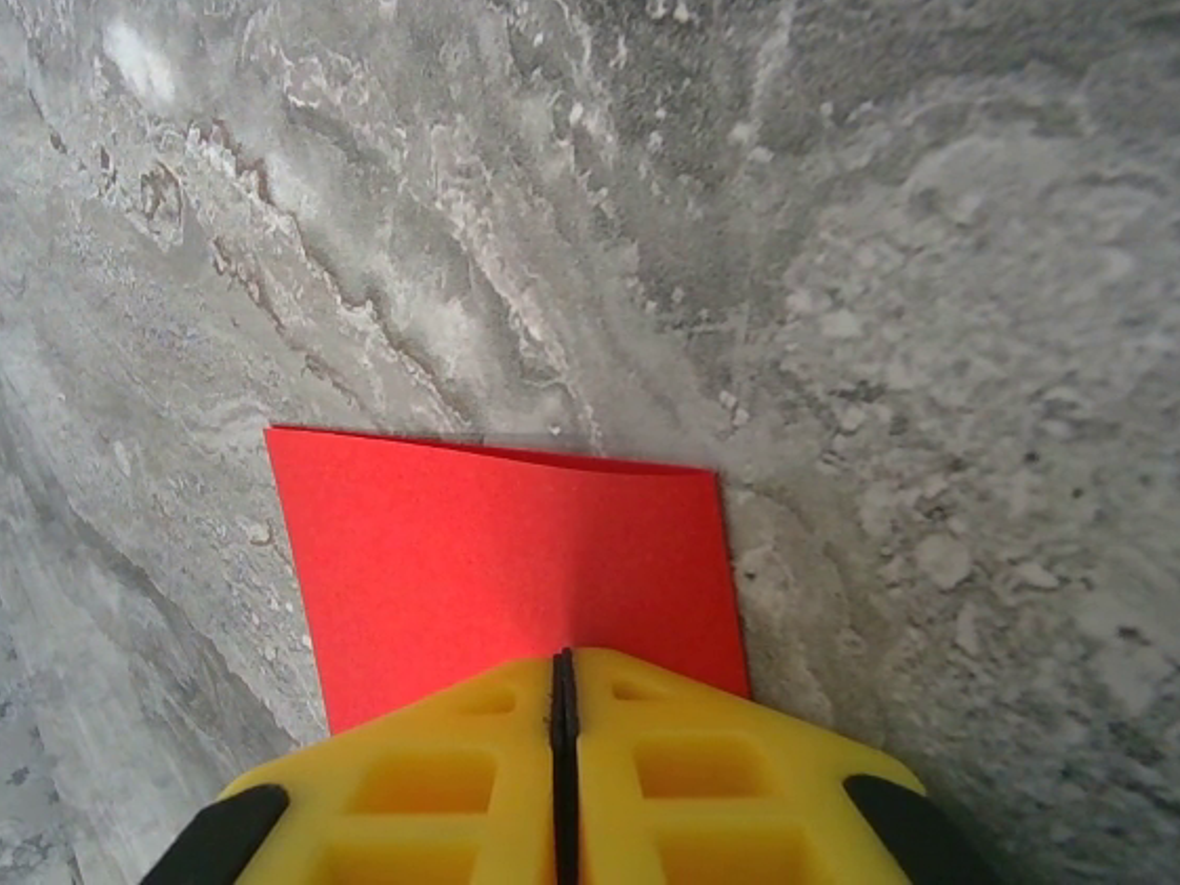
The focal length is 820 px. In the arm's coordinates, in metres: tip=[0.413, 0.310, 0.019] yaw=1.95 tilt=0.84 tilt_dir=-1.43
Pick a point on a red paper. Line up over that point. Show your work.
Red paper: at (453, 560)
Where the gripper would land: (586, 679)
Error right in the image ≈ -0.022 m
Error up in the image ≈ 0.009 m
Image right, in the arm's axes = (cos(yaw), sin(yaw)) = (cos(1.95), sin(1.95)) = (-0.370, 0.929)
Image up, in the arm's axes = (-sin(yaw), cos(yaw)) = (-0.929, -0.370)
Move = error right × image right + error up × image up = -0.022 × (-0.370, 0.929) + 0.009 × (-0.929, -0.370) = (0.000, -0.024) m
Target = tip + move = (0.413, 0.310) + (0.000, -0.024) = (0.413, 0.286) m
Distance to move = √(0.000² + (-0.024)²) = 0.024 m
Lined up before the move (within 0.02 m)? 0.024 ≥ 0.02, so no
